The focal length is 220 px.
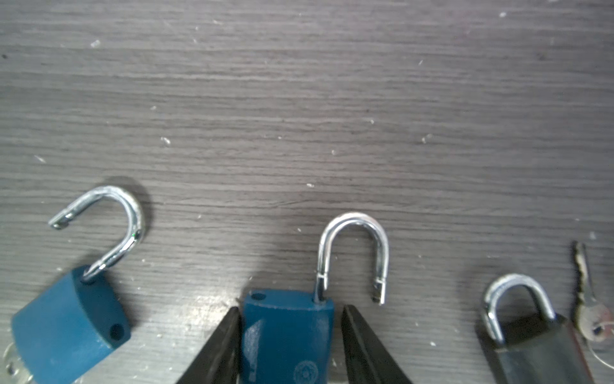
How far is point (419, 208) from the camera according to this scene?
0.314 ft

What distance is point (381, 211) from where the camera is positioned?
0.096m

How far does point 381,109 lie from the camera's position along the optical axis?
3.75 inches

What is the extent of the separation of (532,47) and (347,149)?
0.089 metres

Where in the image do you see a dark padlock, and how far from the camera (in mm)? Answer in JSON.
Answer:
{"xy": [531, 346], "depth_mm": 84}

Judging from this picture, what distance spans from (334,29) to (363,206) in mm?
75

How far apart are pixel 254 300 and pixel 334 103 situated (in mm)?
86

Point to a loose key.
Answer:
(587,306)

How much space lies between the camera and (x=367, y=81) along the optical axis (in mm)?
95

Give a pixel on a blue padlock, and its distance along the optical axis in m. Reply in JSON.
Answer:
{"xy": [69, 322], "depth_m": 0.087}

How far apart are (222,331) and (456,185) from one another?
4.38 inches

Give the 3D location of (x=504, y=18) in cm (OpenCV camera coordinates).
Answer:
(9.1, -7.1, 9.3)

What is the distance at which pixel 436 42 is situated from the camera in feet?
0.308

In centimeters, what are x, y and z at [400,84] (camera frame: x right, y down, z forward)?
(4.7, -4.5, 9.5)

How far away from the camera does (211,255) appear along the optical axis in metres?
0.099

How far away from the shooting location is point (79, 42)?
0.099 meters

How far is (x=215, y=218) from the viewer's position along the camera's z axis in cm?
9.9
